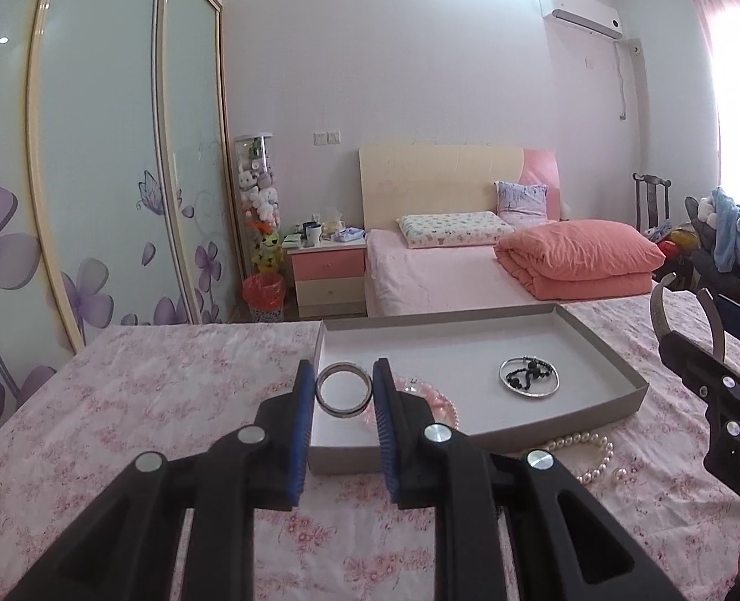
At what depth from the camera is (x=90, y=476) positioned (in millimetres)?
198

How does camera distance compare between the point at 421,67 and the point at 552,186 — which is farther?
the point at 552,186

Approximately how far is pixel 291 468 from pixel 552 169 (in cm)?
268.9

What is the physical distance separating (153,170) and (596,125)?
10.232 ft

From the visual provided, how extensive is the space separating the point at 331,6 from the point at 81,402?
255.2 cm

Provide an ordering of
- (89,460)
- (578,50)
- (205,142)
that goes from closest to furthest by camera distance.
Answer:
(89,460)
(205,142)
(578,50)

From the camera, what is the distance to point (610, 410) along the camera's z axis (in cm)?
24.2

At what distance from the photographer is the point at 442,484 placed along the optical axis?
0.062 meters

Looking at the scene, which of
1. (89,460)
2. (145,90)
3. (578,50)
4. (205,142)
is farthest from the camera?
(578,50)

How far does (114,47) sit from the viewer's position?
0.715 m

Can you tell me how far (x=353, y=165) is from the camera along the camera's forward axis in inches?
83.92

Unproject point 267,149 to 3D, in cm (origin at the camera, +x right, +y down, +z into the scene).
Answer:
(-63.4, -94.9, 190.9)

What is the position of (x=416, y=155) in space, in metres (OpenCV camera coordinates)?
(0.318, -0.947, 2.083)

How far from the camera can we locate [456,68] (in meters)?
1.908

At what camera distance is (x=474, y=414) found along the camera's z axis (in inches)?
11.70

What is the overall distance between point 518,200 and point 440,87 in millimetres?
935

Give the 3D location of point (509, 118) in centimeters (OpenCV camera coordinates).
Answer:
(103.6, -129.5, 206.0)

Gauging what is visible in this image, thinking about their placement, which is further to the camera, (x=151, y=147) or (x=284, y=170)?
(x=284, y=170)

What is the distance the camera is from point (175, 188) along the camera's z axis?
1309mm

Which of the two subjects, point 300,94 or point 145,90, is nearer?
point 145,90

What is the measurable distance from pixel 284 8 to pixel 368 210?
5.316 feet

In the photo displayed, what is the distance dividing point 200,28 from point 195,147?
0.828 metres

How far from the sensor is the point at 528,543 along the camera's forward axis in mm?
48
